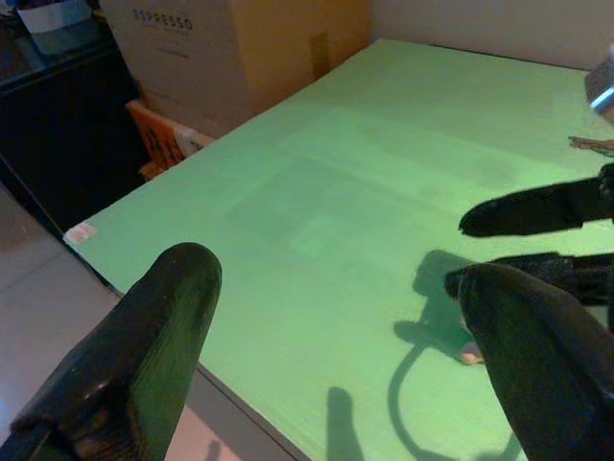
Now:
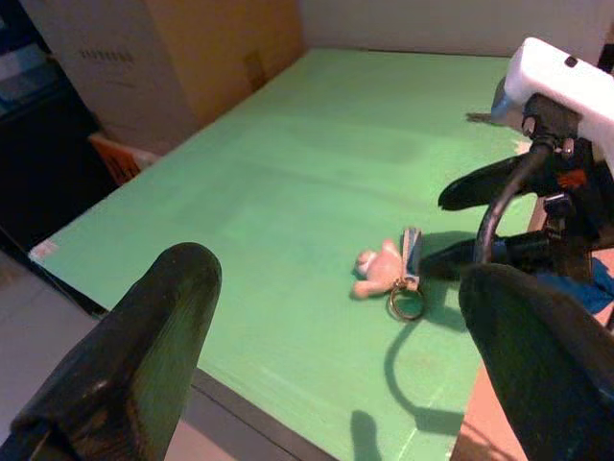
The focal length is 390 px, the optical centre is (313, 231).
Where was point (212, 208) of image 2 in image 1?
[272, 211]
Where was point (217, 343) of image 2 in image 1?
[281, 387]
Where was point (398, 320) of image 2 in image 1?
hidden
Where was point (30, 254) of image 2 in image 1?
[65, 236]
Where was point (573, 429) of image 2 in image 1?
on the gripper
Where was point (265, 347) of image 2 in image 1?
[341, 403]
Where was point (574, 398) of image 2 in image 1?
on the gripper
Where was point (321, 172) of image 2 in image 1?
[400, 185]
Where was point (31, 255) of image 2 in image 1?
[66, 237]
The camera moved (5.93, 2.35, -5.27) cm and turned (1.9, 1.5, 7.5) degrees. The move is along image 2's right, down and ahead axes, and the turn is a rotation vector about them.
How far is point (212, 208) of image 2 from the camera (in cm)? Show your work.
In image 1: (272, 211)
Lens distortion: small
Without the rotation = (272, 211) rotated by (-1.9, -1.5, -7.5) degrees = (260, 230)
Disparity in x = 260 - 212 = 48 px
Pixels from centre = 260 - 313 = -53 px
Depth = (focal length * move right - pixels from centre * move ahead) / disparity = (390 * 5.93 - (-53) * (-5.27)) / 48 = (2312.7 - 279.31) / 48 = 2033.39 / 48 = 42.4 cm
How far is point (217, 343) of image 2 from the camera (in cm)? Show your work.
In image 1: (281, 387)
Lens distortion: small
Without the rotation = (281, 387) rotated by (-1.9, -1.5, -7.5) degrees = (292, 406)
Disparity in x = 292 - 217 = 75 px
Pixels from centre = 292 - 313 = -21 px
Depth = (focal length * move right - pixels from centre * move ahead) / disparity = (390 * 5.93 - (-21) * (-5.27)) / 75 = (2312.7 - 110.67) / 75 = 2202.03 / 75 = 29.4 cm
